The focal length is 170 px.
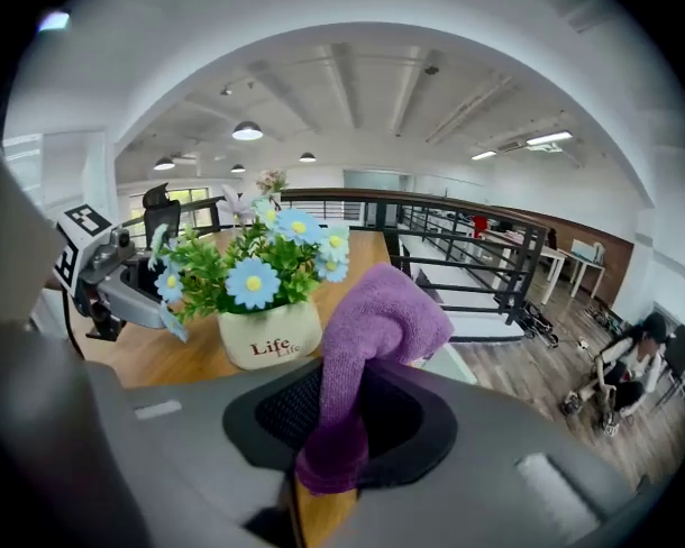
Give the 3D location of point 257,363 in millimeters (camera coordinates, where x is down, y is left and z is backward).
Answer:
(102, 97, -169)

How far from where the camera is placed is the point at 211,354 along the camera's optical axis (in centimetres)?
19.0

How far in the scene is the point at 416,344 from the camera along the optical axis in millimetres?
98

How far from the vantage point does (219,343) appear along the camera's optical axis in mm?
210

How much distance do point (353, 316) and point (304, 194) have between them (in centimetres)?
86.3

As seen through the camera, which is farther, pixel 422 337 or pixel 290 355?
pixel 290 355

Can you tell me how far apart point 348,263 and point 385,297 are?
0.388m

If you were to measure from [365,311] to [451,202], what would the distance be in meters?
1.028

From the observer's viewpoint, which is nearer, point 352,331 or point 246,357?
point 352,331

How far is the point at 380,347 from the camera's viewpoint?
9.6 centimetres

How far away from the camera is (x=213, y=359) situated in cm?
18.3

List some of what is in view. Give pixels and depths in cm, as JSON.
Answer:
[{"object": "cloth", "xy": [368, 338], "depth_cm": 9.5}, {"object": "pot", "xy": [267, 334], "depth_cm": 16.6}]

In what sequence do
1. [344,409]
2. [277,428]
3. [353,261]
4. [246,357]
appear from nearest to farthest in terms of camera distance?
[277,428] → [344,409] → [246,357] → [353,261]

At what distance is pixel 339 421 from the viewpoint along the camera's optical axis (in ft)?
0.280

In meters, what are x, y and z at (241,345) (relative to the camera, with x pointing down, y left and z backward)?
(0.078, 0.111, -0.162)

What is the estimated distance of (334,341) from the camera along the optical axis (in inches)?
3.76

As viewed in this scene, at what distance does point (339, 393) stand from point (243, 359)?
5.57 inches

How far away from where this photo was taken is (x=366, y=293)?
0.345 feet
